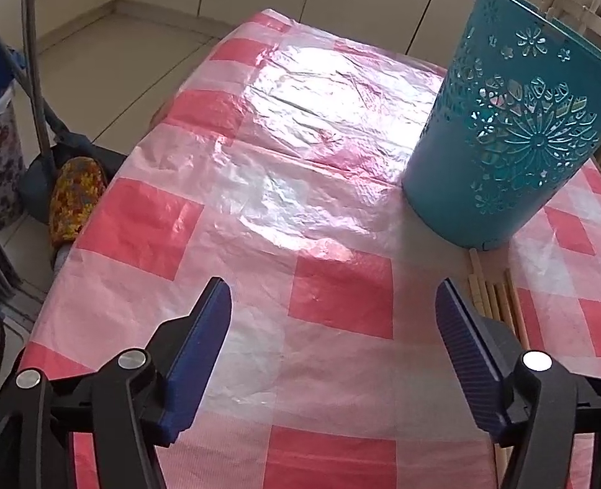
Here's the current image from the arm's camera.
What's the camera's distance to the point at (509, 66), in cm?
Approximately 16.2 centimetres.
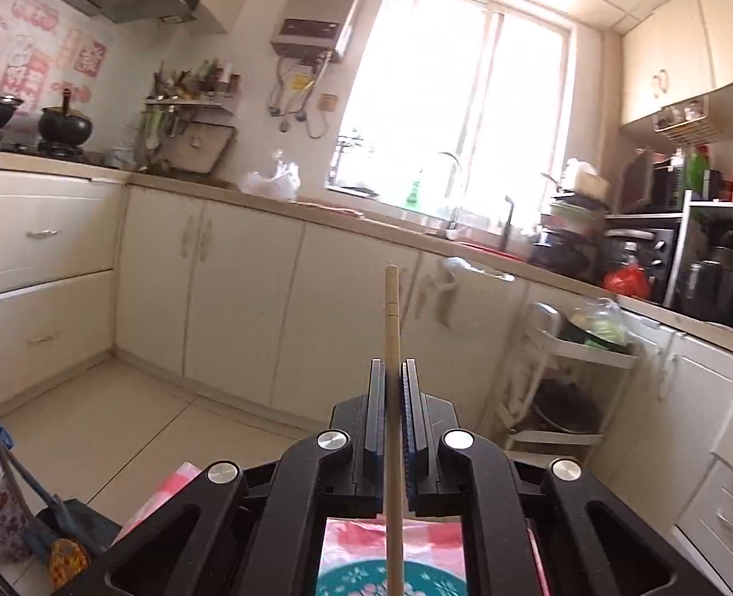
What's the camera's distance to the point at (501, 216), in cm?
Approximately 158.5 centimetres.
